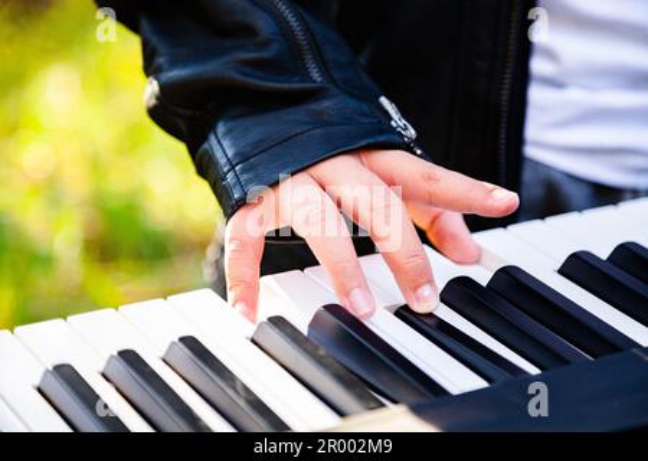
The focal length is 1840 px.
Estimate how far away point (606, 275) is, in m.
0.811
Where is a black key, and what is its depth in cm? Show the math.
Position in the image: (509, 324)
Edges: (445, 285), (582, 360)
Span in pixels = √((582 - 445)² + (360 - 285)²) = 156 px
Physical span ≈ 6.5 cm
Depth = focal length · physical span / span in pixels = 1840 · 6.5 / 156 = 76.7 cm
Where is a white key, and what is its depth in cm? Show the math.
Position in the image: (390, 334)
Edges: (270, 277), (483, 386)
Span in pixels = √((483 - 270)² + (386 - 277)²) = 239 px
Physical span ≈ 9.8 cm
Depth = focal length · physical span / span in pixels = 1840 · 9.8 / 239 = 75.4 cm
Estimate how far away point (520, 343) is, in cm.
75.9
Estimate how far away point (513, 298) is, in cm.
79.5
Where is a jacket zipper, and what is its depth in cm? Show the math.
Position in the image: (401, 124)
Edges: (382, 97), (421, 156)
Span in pixels = √((421 - 382)² + (156 - 97)²) = 71 px
Physical span ≈ 3.4 cm
Depth = focal length · physical span / span in pixels = 1840 · 3.4 / 71 = 88.1 cm
